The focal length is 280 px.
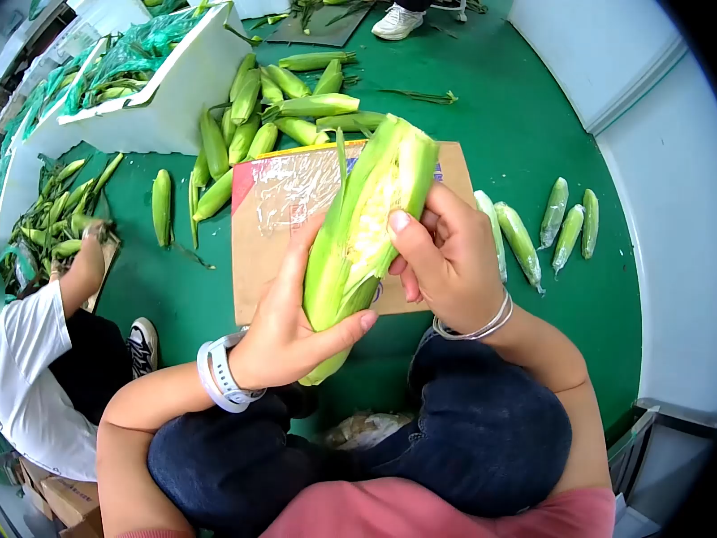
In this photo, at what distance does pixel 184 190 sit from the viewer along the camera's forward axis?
2.154ft

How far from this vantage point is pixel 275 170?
0.446 metres

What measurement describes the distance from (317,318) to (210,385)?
107mm

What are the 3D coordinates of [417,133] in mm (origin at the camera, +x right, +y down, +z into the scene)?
(37, -81, 149)

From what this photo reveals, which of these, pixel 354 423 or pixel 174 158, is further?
pixel 174 158

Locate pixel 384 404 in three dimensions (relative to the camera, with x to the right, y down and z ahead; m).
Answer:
(0.067, 0.316, 0.588)

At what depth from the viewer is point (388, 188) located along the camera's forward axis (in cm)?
16.3

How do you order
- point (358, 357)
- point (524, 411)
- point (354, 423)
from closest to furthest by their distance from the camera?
point (524, 411) < point (354, 423) < point (358, 357)

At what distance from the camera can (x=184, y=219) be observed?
2.120ft

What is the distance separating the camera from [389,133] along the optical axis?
0.508 feet

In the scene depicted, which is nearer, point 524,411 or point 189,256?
point 524,411

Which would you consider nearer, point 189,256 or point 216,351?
point 216,351

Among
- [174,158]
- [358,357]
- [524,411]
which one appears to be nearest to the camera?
[524,411]

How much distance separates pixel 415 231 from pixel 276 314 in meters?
0.107

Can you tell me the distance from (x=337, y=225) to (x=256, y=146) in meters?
0.575

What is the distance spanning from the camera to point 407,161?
6.19 inches

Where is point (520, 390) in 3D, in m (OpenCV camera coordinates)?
(0.140, 0.102, 0.189)

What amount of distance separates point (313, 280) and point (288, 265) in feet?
0.067

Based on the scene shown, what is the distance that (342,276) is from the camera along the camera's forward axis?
17.7 cm

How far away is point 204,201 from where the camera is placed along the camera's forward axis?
60.5 centimetres

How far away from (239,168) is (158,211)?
35.7cm

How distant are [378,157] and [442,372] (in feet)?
1.316

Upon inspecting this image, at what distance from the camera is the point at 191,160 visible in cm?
66.5
